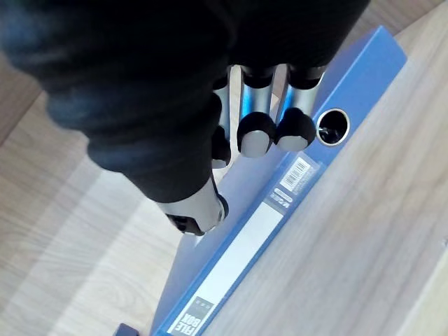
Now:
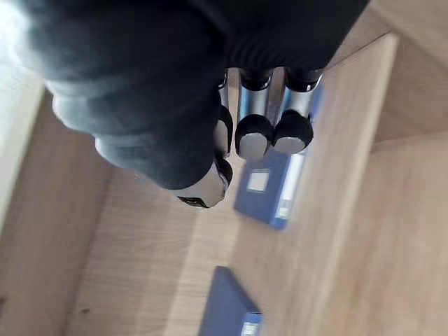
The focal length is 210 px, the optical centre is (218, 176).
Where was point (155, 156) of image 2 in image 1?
on the gripper
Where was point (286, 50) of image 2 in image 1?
on the gripper
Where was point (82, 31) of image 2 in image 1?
on the gripper
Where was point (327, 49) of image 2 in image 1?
on the gripper
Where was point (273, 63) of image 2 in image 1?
on the gripper
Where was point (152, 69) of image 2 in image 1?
on the gripper
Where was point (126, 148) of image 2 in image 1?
on the gripper
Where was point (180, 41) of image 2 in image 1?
on the gripper
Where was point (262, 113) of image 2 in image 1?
on the gripper
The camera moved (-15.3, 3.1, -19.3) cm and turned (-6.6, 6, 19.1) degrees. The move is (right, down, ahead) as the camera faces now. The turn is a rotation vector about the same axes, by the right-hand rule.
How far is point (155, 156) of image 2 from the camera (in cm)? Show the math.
In image 1: it moves with the camera, so can't triangulate
Estimated depth ≈ 6.1 cm
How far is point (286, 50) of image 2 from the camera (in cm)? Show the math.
In image 1: it moves with the camera, so can't triangulate
Estimated depth ≈ 6.4 cm
